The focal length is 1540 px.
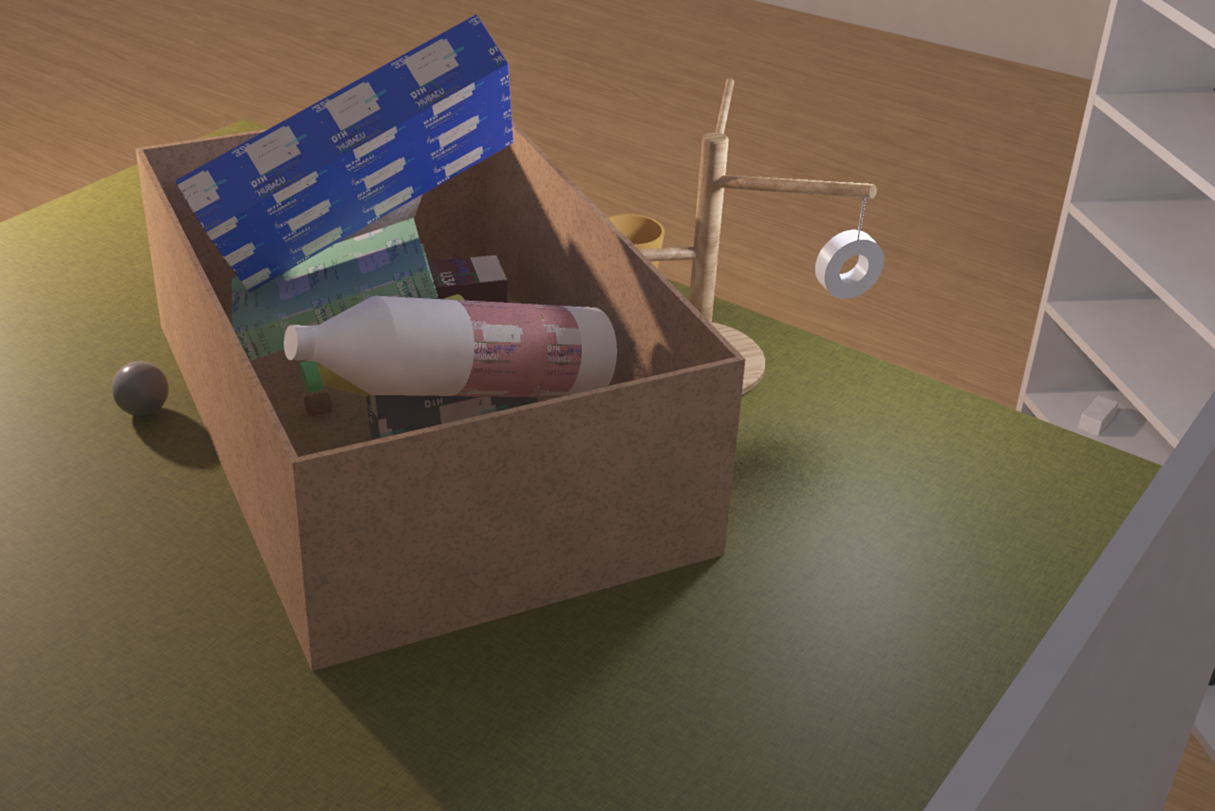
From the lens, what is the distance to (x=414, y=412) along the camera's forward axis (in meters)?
1.532

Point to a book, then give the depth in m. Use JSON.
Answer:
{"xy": [331, 286], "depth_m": 1.485}

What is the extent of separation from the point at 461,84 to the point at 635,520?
41.8 centimetres

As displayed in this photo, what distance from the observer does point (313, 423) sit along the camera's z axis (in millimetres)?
1599

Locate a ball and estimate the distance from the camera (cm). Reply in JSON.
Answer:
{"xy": [140, 388], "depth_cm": 156.6}

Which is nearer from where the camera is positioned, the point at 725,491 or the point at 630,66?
the point at 725,491

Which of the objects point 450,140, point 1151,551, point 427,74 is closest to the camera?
point 1151,551

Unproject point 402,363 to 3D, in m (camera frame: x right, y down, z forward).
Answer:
(-0.178, -0.037, 1.340)

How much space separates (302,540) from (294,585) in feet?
0.268

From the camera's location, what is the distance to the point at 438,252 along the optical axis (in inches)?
72.76

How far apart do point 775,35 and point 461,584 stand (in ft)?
10.961

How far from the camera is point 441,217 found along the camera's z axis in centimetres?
182.5

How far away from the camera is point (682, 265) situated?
3258 millimetres

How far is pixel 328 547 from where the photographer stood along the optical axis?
4.075ft

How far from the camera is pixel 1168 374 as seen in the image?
2289 mm

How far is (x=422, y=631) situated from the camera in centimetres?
133.8

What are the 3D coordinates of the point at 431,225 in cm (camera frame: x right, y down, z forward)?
(-20.9, -21.3, 182.4)

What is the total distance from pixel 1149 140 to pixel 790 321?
1.046 m
